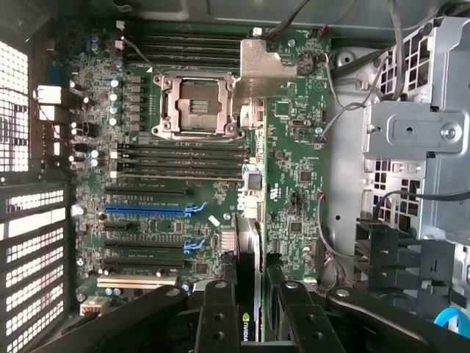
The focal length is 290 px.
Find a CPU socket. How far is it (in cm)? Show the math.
Pixel: (196, 101)
Endpoints: (198, 140), (199, 72)
Apparent size = sqrt((199 - 198)**2 + (140 - 72)**2) = 68 px
True size ~ 7.4 cm
Depth = focal length * true size / apparent size = 290 * 7.4 / 68 = 31.6 cm
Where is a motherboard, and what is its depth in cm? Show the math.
Pixel: (186, 163)
Endpoints: (70, 162), (323, 162)
Apparent size = 323 - 70 = 253 px
True size ~ 28.4 cm
Depth = focal length * true size / apparent size = 290 * 28.4 / 253 = 32.6 cm
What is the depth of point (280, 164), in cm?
32.6
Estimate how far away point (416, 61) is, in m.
0.271
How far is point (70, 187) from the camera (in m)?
0.322
